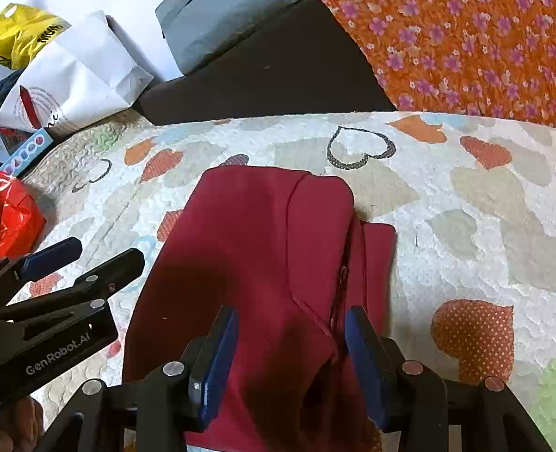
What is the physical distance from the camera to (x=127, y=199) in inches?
17.57

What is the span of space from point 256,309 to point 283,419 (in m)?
0.076

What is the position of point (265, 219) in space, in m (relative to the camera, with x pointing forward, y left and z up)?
(0.237, 0.011, 0.005)

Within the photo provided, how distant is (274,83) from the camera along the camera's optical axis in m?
0.542

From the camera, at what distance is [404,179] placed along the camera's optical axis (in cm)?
33.7

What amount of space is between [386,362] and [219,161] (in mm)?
434

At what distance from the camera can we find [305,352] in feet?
0.504

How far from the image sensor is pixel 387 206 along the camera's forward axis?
311mm

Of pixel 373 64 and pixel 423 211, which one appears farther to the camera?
pixel 373 64

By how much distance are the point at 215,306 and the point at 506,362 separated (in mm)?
241

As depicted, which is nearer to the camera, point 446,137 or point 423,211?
point 423,211

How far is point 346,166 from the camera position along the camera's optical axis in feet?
1.244

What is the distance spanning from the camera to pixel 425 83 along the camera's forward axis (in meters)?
0.442

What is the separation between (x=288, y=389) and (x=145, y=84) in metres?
0.843

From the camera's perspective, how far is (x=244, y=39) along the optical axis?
20.01 inches

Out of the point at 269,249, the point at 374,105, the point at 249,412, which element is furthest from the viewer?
the point at 374,105

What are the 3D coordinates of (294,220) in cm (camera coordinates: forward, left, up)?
(22.8, -1.4, 0.4)

